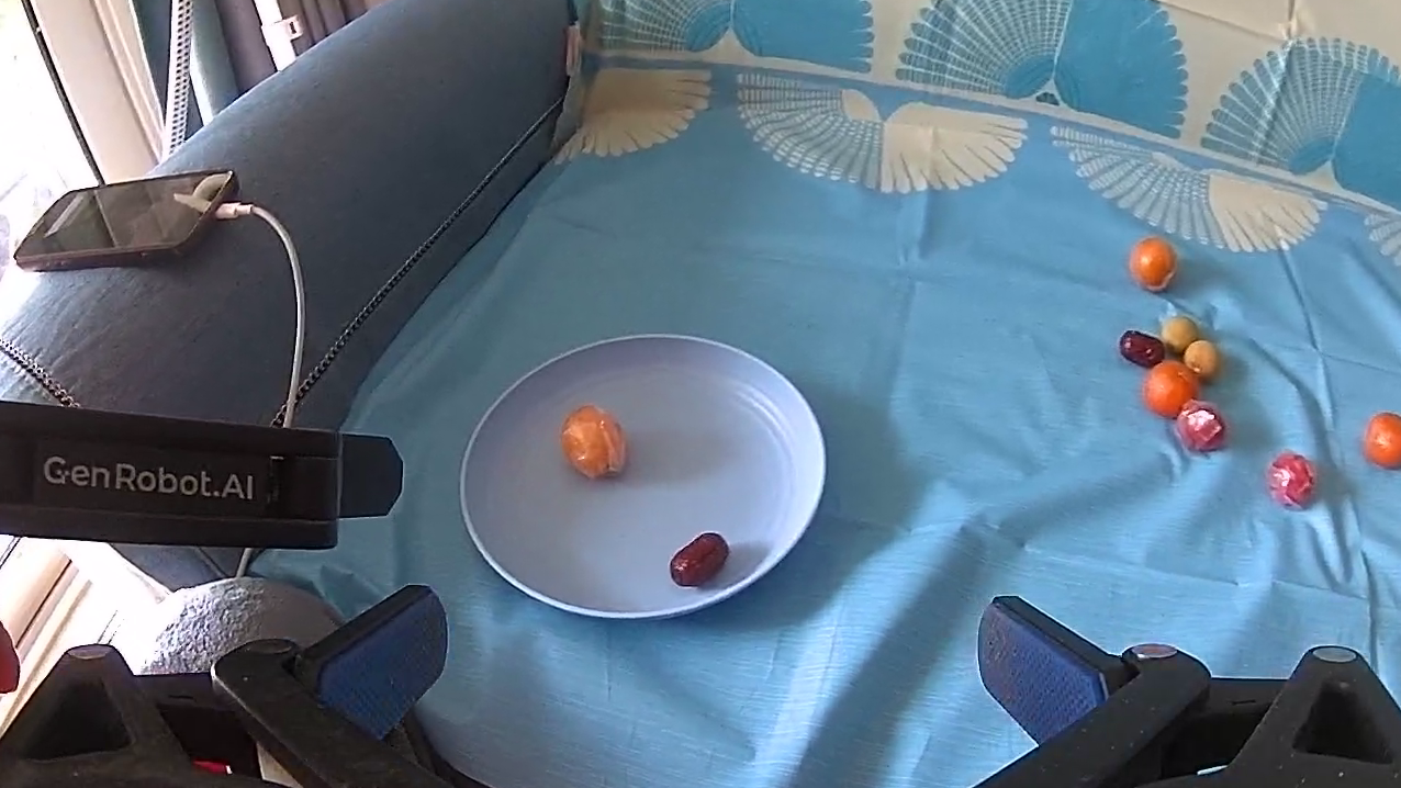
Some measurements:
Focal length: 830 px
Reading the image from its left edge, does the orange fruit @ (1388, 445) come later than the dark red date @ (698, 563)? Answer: yes
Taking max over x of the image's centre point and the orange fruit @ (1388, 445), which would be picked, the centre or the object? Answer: the object
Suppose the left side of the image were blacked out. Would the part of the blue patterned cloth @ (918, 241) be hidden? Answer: no
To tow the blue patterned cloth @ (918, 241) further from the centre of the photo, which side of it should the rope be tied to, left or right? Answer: right
